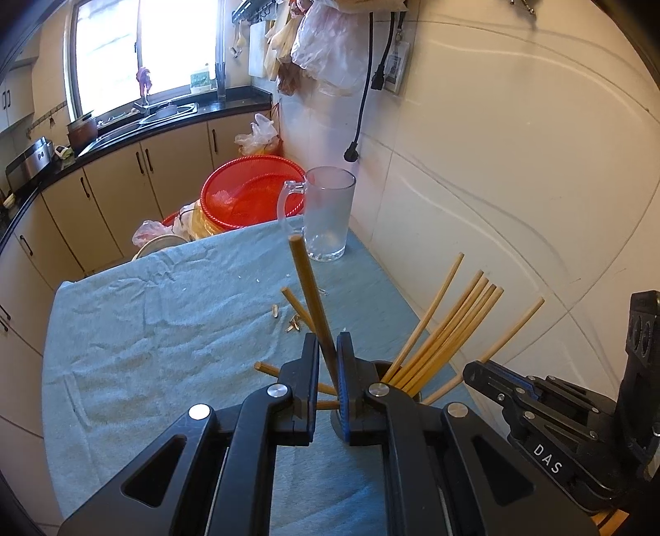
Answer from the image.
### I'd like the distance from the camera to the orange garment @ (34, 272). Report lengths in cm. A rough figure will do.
There isn't an orange garment in this view.

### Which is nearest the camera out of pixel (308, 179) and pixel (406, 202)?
pixel (308, 179)

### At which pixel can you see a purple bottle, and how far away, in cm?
I'd need a view that shows the purple bottle, and this one doesn't.

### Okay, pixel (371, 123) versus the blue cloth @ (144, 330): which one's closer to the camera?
the blue cloth @ (144, 330)

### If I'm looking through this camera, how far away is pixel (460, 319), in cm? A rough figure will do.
19 cm

